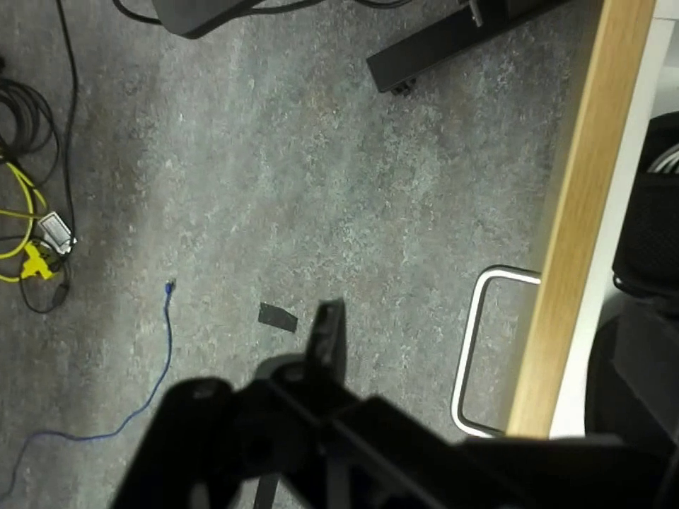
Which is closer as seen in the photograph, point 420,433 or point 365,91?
point 420,433

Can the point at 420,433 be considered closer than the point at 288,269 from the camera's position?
Yes

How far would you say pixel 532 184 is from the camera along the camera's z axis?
995 mm

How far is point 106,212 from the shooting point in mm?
1387

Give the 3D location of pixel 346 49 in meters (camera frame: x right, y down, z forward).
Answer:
(0.015, -0.431, 1.095)

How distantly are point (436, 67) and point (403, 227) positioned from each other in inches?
13.07

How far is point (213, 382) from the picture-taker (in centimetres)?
11.3

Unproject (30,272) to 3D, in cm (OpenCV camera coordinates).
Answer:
(-84.4, 5.0, 149.6)

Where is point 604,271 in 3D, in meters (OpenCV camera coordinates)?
(0.122, 0.008, 0.231)

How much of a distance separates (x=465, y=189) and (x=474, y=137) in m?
0.106

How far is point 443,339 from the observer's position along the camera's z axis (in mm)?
1106

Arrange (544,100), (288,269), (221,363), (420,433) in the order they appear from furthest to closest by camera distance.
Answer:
(221,363)
(288,269)
(544,100)
(420,433)

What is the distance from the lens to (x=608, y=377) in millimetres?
301

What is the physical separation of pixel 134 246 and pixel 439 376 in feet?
2.729

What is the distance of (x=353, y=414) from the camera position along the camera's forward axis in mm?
94

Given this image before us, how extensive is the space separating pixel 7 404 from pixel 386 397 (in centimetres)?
119.2

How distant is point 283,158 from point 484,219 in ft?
1.535

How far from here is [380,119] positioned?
1090mm

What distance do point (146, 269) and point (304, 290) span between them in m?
0.443

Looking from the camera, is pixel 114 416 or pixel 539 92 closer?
pixel 539 92

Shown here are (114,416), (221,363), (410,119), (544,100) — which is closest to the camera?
(544,100)

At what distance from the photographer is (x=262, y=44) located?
45.84 inches

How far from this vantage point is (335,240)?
45.92 inches
